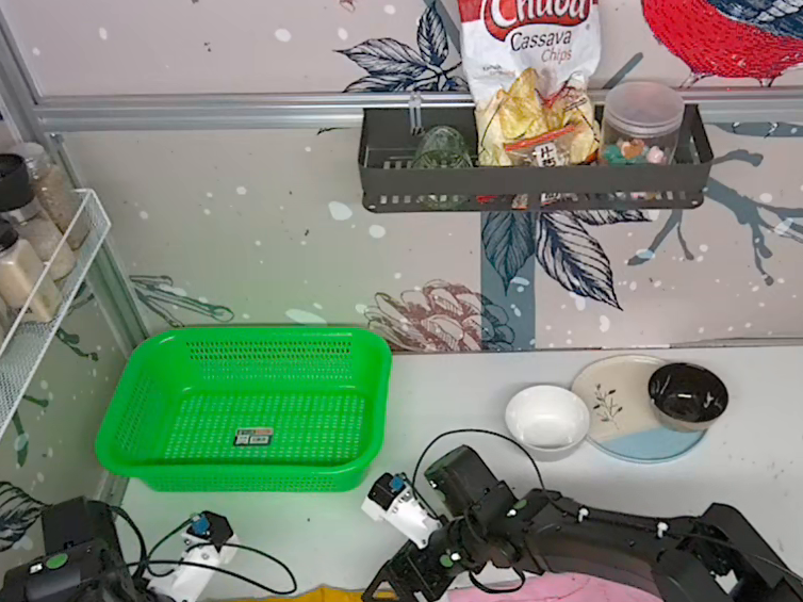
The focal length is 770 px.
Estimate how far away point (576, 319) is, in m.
1.243
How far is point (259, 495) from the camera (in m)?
1.053
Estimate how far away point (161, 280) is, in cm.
117.0
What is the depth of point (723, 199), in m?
1.108
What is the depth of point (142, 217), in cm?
108.5
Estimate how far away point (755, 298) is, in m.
1.246
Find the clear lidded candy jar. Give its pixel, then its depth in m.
(642, 117), 0.832 m
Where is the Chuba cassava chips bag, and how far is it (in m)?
(529, 2), 0.802 m
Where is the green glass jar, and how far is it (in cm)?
(438, 146), 91.6 cm
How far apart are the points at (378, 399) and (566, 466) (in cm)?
27.6
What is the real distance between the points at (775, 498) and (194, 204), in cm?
90.8
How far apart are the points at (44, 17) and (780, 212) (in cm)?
98.1
